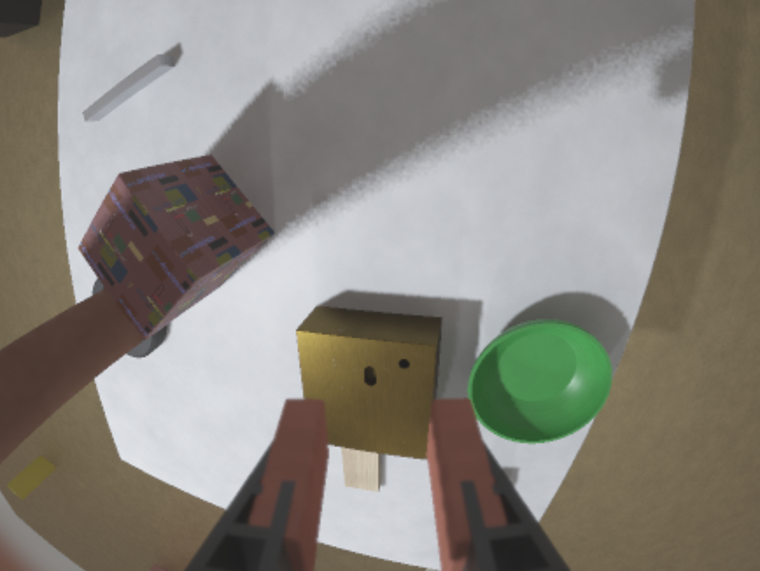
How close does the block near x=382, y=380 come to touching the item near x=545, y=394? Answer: about 23 millimetres
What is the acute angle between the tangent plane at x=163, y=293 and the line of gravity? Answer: about 90°
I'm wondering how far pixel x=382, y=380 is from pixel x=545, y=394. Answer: about 127 millimetres
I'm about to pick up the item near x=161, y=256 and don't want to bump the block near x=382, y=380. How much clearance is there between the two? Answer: about 60 millimetres
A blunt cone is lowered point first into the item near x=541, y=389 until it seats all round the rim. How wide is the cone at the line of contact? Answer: about 96 millimetres
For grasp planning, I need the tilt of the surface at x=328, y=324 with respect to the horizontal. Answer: about 89°
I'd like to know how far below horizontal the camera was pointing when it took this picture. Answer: about 65°
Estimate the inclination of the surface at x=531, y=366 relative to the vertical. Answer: about 90°
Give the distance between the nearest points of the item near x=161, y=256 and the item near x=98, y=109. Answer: about 79 millimetres
